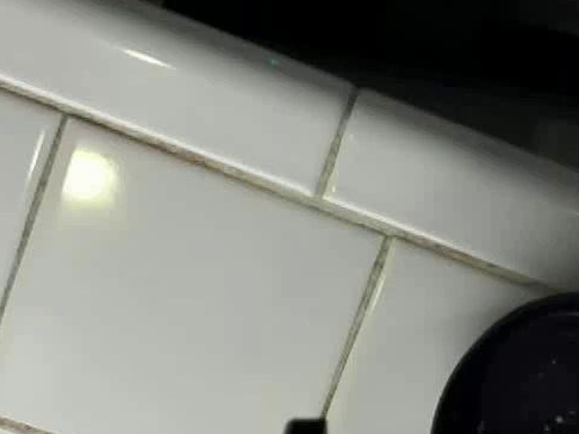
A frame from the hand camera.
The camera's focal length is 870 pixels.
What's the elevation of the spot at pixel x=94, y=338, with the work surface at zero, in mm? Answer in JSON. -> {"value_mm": 0}
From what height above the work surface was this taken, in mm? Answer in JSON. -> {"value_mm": 295}
